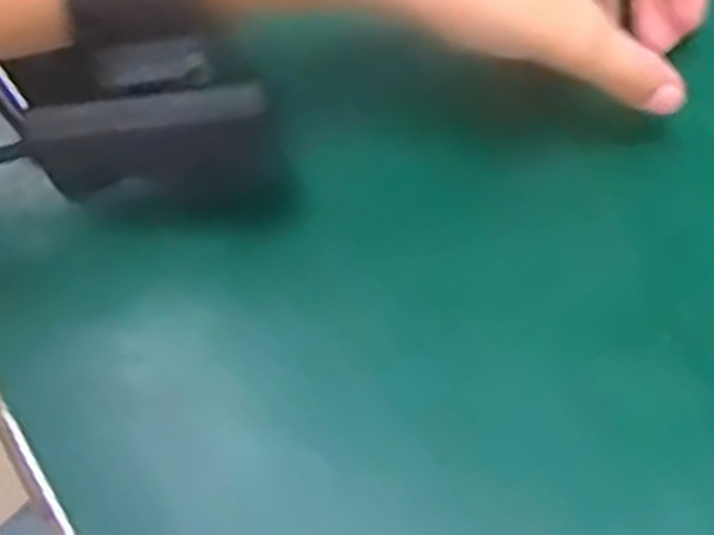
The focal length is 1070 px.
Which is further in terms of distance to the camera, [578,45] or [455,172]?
[455,172]

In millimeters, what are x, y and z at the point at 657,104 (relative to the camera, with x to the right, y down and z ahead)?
(92, -50, 319)

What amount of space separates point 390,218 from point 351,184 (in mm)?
17

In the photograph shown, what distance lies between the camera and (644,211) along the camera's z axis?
12.46 inches

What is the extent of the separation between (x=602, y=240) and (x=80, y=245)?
0.17 meters

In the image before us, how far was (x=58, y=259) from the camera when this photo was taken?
0.36 meters

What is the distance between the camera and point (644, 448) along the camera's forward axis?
312 millimetres

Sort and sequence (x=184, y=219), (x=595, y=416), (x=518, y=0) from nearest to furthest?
(x=518, y=0) < (x=595, y=416) < (x=184, y=219)

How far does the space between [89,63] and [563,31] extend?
128 millimetres

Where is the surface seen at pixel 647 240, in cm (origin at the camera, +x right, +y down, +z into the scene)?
(8.7, -0.8, 31.5)

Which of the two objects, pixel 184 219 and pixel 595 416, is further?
pixel 184 219

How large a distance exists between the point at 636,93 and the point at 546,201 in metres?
0.04

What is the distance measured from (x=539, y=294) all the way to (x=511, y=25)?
0.283ft

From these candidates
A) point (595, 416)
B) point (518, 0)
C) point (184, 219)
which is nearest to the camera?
point (518, 0)

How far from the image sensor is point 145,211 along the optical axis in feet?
1.16

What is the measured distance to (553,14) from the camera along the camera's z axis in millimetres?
281

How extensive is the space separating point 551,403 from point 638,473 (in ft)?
0.11

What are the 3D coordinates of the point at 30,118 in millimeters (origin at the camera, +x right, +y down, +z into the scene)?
(-89, -41, 299)

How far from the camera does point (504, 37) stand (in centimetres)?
28.4

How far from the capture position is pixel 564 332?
322mm

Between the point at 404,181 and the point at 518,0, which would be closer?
the point at 518,0

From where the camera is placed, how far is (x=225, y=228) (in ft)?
1.15

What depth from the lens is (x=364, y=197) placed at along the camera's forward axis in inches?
13.41
